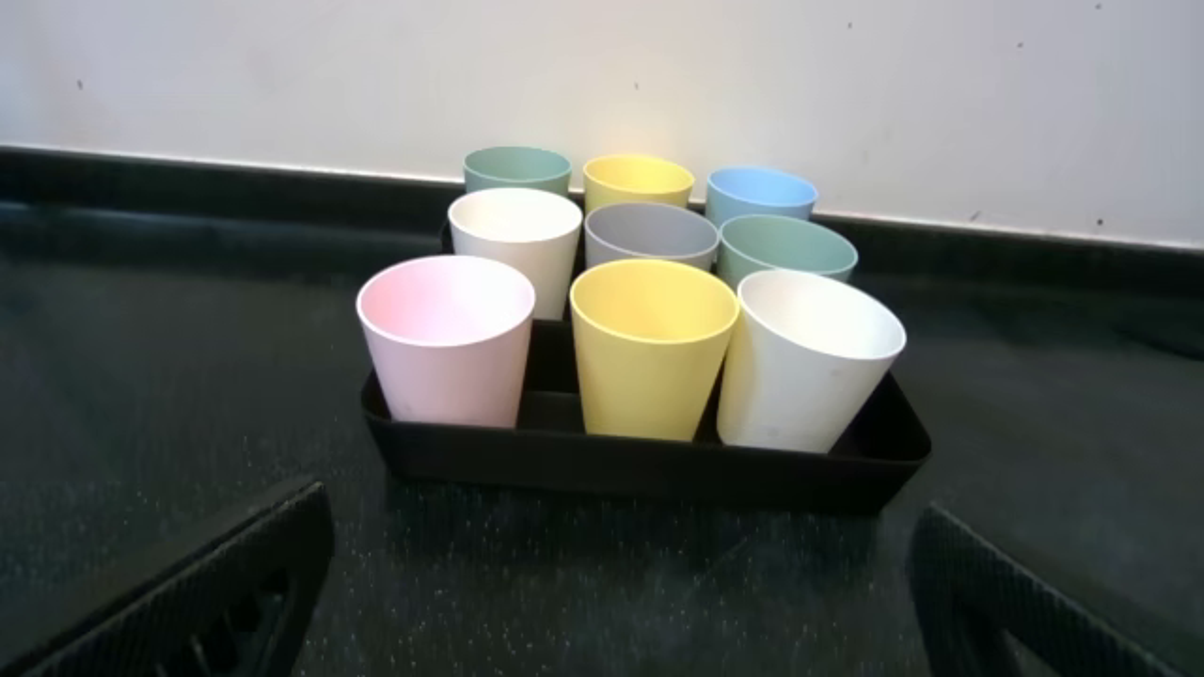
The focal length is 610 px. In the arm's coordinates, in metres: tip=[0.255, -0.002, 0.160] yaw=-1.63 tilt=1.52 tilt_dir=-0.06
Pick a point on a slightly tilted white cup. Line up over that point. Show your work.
Slightly tilted white cup: pixel (809, 358)
Spot straight below the gripper: below the picture
Offset right in the picture ≈ 0.085 m
Offset up in the picture ≈ 0.154 m
Picture right, in the arm's axes = (cos(yaw), sin(yaw)) = (cos(-1.63), sin(-1.63)) = (-0.059, -0.998)
Picture up, in the arm's axes = (-sin(yaw), cos(yaw)) = (0.998, -0.059)
Move = offset right · picture right + offset up · picture up = 0.085 · (-0.059, -0.998) + 0.154 · (0.998, -0.059) = (0.149, -0.094) m
New position = tip + move = (0.255, -0.002) + (0.149, -0.094) = (0.404, -0.096) m
Distance to move = √(0.149² + (-0.094)²) = 0.176 m
Lined up before the move (within 0.02 m)? 0.176 ≥ 0.02, so no
